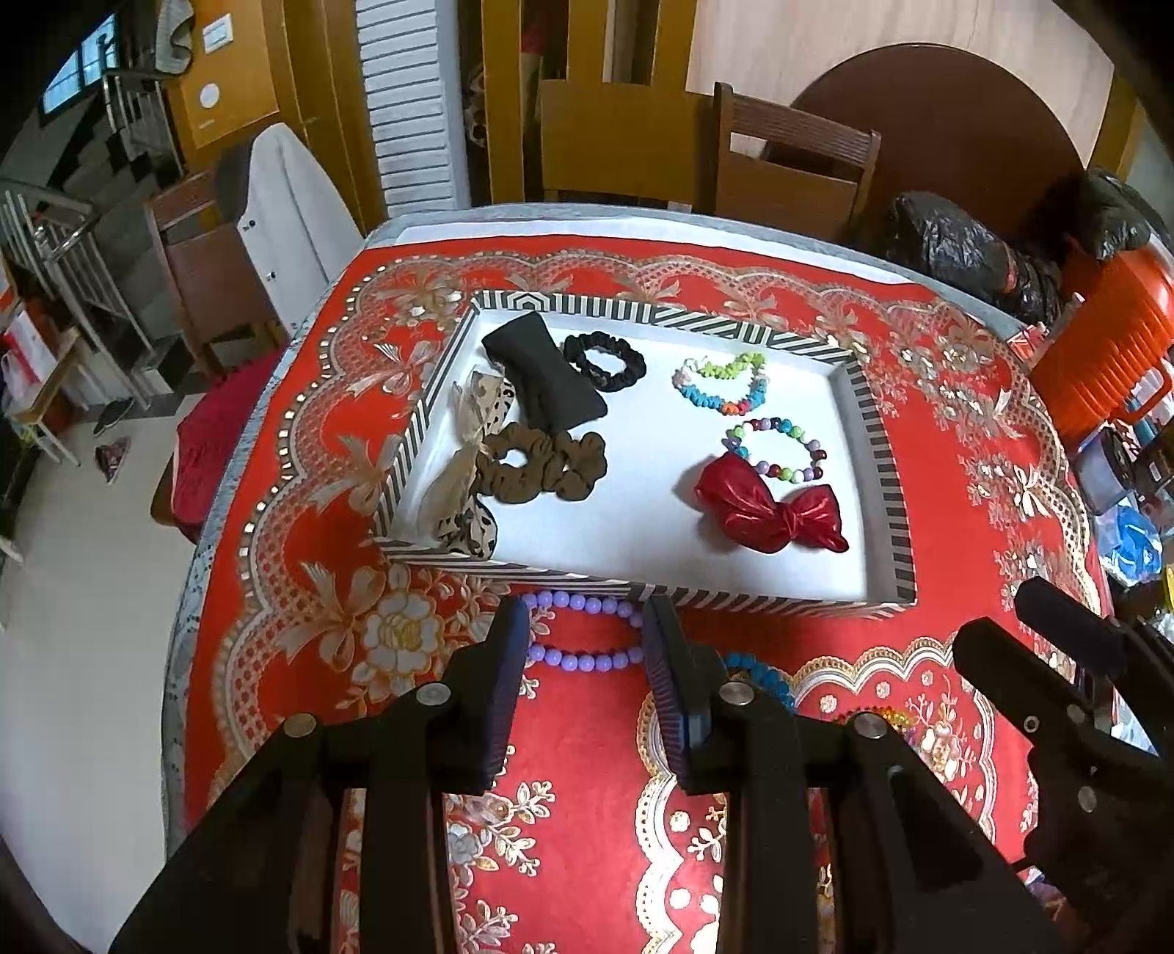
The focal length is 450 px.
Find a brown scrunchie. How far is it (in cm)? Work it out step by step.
Location: (560, 465)
Edge pixels: (477, 458), (604, 475)
Size in the image = √((604 - 477)² + (475 - 458)²) = 128 px
Real size ≈ 7.9 cm
Depth = focal length · real size / size in the image = 450 · 7.9 / 128 = 27.8 cm
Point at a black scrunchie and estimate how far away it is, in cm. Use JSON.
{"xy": [577, 346], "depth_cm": 33.9}
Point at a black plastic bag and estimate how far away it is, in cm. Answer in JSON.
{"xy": [931, 236], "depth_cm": 56.9}
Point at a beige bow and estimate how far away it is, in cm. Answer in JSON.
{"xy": [454, 514], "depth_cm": 24.0}
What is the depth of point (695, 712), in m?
0.074
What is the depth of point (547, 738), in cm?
21.4
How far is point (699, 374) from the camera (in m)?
0.349
